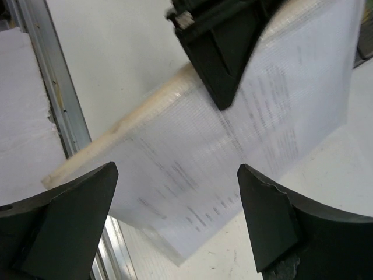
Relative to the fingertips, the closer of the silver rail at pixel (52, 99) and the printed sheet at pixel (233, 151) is the printed sheet.
